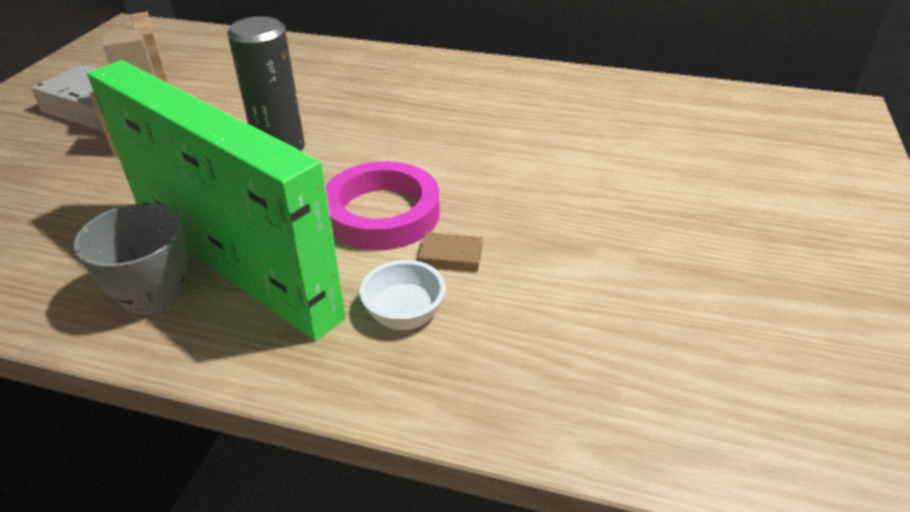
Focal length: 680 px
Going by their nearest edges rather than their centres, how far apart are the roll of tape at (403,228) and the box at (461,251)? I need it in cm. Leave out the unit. 0.4
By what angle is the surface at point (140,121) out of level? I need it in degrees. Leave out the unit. 90
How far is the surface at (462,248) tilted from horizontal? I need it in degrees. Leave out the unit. 0
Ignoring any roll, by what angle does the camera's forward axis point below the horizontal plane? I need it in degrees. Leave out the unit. 40
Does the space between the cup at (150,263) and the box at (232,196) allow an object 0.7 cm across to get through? yes
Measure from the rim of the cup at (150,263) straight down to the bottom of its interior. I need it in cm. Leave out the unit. 6.0
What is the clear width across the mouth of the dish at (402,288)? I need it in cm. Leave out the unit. 5.8
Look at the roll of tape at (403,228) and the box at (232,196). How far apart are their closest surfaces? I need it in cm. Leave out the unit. 6.2
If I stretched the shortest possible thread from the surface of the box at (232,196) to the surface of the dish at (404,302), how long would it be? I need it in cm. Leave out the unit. 1.3
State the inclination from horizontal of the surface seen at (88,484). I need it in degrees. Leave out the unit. 90
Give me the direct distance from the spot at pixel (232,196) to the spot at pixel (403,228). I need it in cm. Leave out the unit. 15.5
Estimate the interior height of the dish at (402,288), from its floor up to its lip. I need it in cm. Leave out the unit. 1.7
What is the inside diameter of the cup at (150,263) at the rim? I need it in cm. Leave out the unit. 7.1
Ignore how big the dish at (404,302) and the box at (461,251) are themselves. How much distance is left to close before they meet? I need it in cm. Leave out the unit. 1.9
